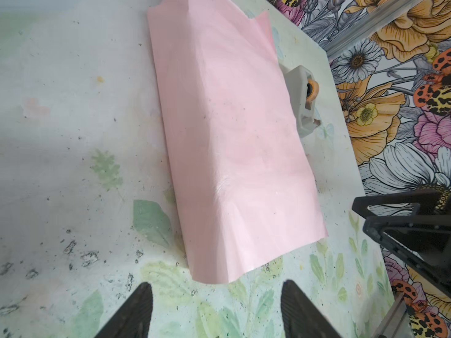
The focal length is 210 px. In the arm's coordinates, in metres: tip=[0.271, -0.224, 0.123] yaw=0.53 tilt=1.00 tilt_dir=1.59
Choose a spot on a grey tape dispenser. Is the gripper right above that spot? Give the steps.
Grey tape dispenser: at (301, 98)
Spot straight below the gripper: (136, 280)
Gap right in the image ~ 0.248 m
Gap up in the image ~ 0.274 m
Image right, in the arm's axes = (cos(yaw), sin(yaw)) = (cos(0.53), sin(0.53)) = (0.863, 0.506)
Image up, in the arm's axes = (-sin(yaw), cos(yaw)) = (-0.506, 0.863)
Move = gap right * image right + gap up * image up = 0.248 * (0.863, 0.506) + 0.274 * (-0.506, 0.863) = (0.075, 0.362) m
New position = tip + move = (0.271, -0.224) + (0.075, 0.362) = (0.346, 0.138) m
Distance to move = sqrt(0.075**2 + 0.362**2) = 0.370 m
Lined up (within 0.02 m)? 0.370 >= 0.02, so no
